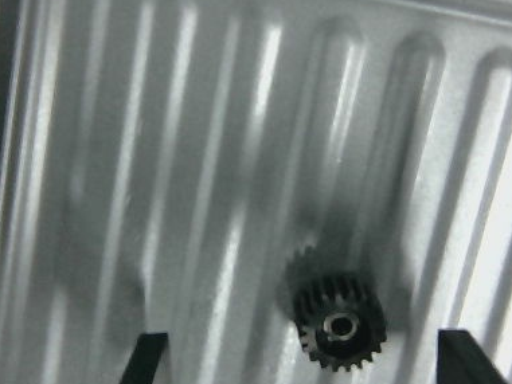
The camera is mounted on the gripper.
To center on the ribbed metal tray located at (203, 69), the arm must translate left.
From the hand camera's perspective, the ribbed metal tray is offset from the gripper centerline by 76 millimeters up.
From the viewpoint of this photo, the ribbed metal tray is 148 millimeters away.
